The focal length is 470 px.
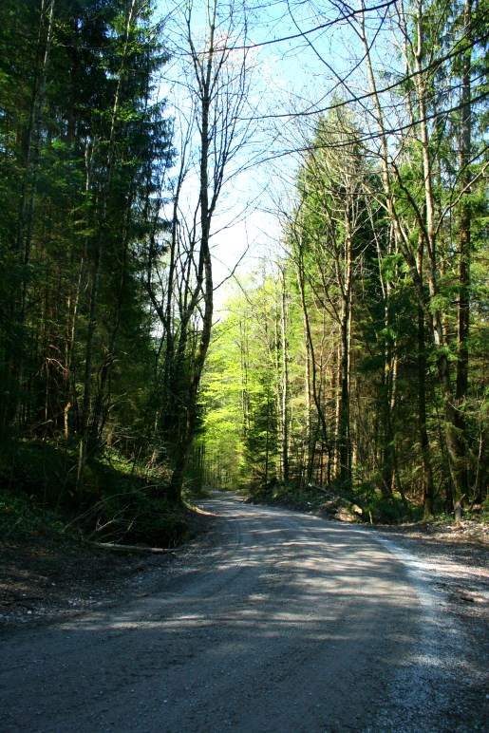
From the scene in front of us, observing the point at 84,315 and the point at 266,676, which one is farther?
the point at 84,315

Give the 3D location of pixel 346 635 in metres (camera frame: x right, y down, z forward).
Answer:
(0.92, 2.44, 4.26)

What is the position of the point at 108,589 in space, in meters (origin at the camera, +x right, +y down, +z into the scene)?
(-1.74, 2.85, 6.03)

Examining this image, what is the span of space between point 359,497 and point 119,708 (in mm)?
15326

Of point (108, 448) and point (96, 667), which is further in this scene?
point (108, 448)

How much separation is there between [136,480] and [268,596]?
22.5ft

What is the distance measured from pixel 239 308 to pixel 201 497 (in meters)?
12.7

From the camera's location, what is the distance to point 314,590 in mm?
5816

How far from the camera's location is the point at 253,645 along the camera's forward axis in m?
3.99

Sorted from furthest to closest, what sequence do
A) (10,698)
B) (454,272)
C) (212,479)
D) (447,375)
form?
(212,479) > (454,272) > (447,375) > (10,698)

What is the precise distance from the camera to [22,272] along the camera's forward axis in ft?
24.9

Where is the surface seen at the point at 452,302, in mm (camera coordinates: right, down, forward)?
(5352, -1649, 12125)

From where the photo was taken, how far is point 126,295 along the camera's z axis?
14445 mm

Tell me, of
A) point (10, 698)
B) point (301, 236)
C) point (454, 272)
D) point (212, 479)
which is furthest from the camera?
point (212, 479)

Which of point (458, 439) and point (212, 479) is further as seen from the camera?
point (212, 479)

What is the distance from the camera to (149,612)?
4910 millimetres

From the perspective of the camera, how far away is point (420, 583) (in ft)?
20.7

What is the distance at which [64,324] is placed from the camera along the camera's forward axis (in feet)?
42.4

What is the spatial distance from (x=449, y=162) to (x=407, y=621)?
548 inches

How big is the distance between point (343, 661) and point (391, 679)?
0.41m

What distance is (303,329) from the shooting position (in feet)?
90.9

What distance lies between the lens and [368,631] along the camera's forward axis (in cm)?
437

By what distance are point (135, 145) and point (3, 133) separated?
4.70 meters
